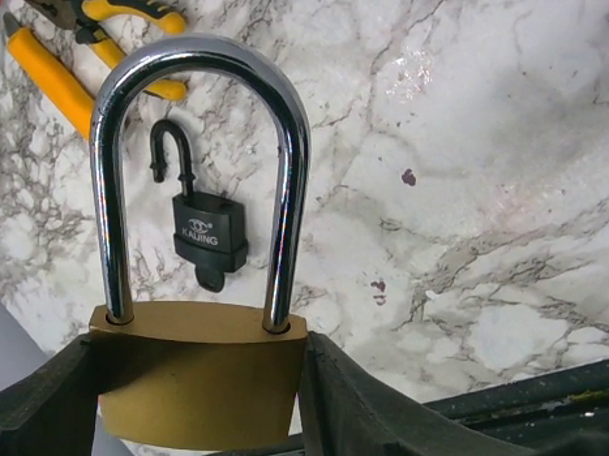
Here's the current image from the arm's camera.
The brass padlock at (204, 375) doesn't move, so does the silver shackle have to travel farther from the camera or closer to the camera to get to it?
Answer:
farther
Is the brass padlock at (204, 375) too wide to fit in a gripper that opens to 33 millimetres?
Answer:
Yes.
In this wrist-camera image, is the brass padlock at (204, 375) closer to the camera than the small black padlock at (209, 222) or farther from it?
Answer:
closer
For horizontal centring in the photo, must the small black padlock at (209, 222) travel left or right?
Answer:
right
